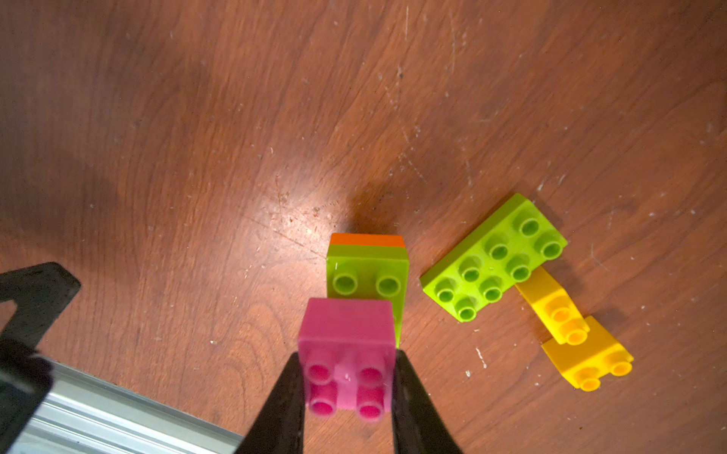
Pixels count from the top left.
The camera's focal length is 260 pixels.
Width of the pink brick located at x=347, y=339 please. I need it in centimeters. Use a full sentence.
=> The pink brick located at x=347, y=339 is approximately 3.0 cm in width.
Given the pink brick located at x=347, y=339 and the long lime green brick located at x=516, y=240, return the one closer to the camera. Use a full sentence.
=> Of the pink brick located at x=347, y=339 and the long lime green brick located at x=516, y=240, nearest the camera position is the pink brick.
